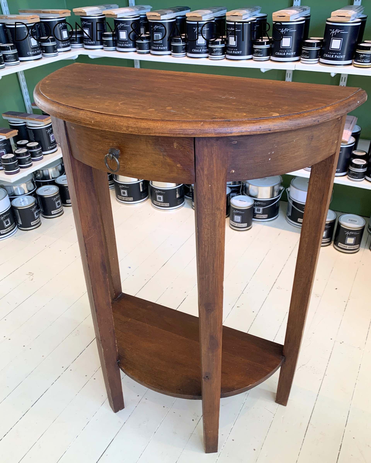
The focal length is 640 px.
Say the depth of the black paint tin at (x=339, y=42). Don't use digits.
=> One hundred eighty-six centimetres
For the wooden table top and the paint tin lid at (x=265, y=181), whose distance to the camera is larger?
=> The paint tin lid
More than 430 centimetres between the camera and the black cylindrical tin at (x=297, y=200)? True or false?
=> False
Compared with the spot at pixel (x=349, y=364), is the paint tin with white lid at (x=349, y=233) farther from the camera? True or false?
=> True
Please compute the straight-line distance between the wooden table top at (x=187, y=102) and the paint tin lid at (x=265, y=181). Don't use digits.
=> One hundred six centimetres
Estimate the distance from the camera to the spot at pixel (x=27, y=271). Don't use digits.
=> Two hundred nine centimetres
